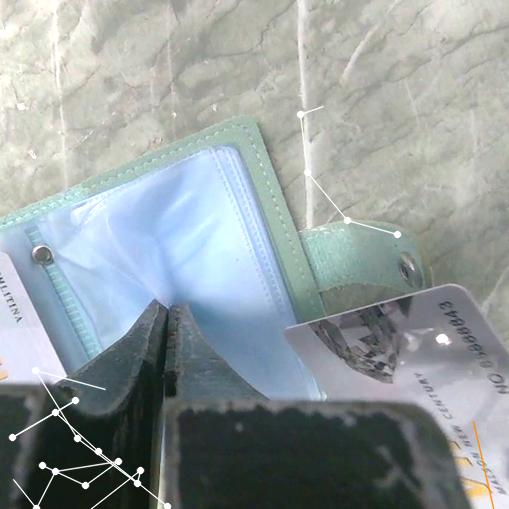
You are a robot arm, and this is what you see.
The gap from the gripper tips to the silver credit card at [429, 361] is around 7.6 centimeters.
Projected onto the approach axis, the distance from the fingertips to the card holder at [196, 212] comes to 2.5 centimeters.
